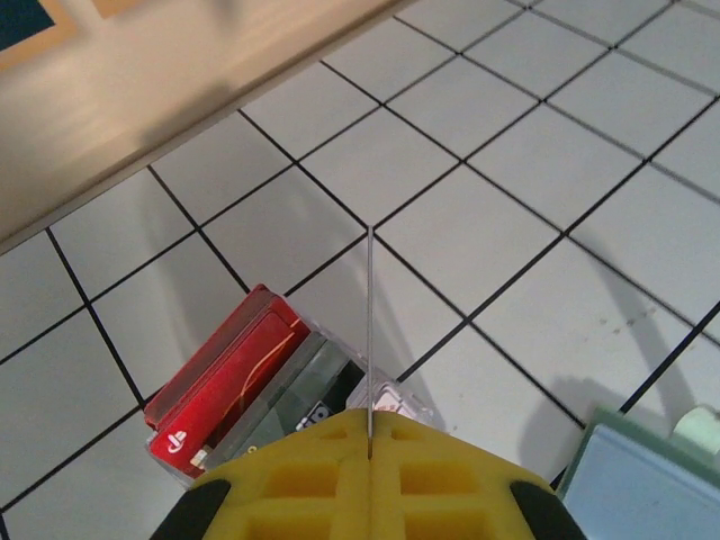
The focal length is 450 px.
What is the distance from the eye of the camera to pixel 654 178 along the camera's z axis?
1.099 ft

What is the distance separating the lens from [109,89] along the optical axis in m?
0.379

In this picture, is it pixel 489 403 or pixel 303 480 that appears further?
pixel 489 403

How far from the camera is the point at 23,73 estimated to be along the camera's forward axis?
1.100 ft

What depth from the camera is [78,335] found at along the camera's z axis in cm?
32.5

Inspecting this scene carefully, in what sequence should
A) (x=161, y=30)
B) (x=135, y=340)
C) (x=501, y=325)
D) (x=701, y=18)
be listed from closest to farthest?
(x=501, y=325) → (x=135, y=340) → (x=161, y=30) → (x=701, y=18)

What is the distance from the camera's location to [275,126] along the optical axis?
41.1cm

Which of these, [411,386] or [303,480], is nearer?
[303,480]

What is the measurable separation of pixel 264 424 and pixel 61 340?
0.668 feet

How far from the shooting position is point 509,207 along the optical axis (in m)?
0.337

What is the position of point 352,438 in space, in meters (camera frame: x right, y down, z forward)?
(-0.001, 0.029, 0.078)

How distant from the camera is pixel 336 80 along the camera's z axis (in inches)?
17.06

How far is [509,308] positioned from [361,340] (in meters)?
0.101

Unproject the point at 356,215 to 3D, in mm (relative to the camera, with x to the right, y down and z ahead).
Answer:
(-1, -45, 350)

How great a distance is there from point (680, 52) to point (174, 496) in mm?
539

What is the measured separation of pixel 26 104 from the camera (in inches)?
13.72

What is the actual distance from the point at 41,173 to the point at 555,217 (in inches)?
16.94
